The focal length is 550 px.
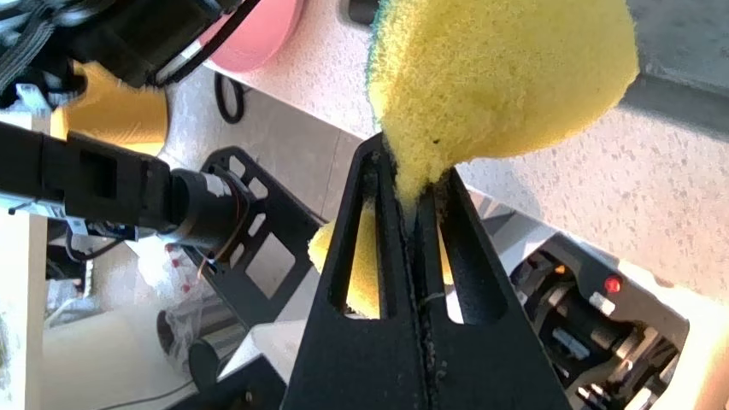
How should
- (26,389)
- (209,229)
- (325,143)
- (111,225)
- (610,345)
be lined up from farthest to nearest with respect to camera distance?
(325,143)
(26,389)
(610,345)
(209,229)
(111,225)

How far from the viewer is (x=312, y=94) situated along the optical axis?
22.15 inches

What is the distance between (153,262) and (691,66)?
2.129 metres

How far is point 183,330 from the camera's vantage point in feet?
6.348

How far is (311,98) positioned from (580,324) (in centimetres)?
77.1

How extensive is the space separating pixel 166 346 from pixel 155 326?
14.9cm

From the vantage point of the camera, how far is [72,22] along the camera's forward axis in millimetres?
232

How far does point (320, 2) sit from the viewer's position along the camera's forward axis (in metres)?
0.538

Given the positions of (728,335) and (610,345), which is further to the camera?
(610,345)

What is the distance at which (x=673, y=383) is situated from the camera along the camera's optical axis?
949 mm

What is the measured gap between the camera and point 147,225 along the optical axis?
0.554m

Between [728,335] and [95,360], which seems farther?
[95,360]

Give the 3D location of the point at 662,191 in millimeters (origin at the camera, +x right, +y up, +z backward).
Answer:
(195, 9, -364)

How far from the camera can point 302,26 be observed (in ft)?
1.826

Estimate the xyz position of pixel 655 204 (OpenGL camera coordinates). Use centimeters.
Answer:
(19.3, 0.1, -36.9)

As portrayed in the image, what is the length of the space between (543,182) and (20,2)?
347 millimetres

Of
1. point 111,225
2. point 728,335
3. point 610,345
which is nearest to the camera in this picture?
point 111,225

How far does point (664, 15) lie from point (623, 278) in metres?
0.588

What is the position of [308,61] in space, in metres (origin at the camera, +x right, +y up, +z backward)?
(-0.059, 0.148, -0.560)

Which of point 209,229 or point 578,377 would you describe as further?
point 578,377

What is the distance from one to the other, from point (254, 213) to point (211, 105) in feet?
5.324

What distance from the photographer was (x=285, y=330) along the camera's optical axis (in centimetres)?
37.2

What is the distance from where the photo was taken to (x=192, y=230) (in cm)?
61.2
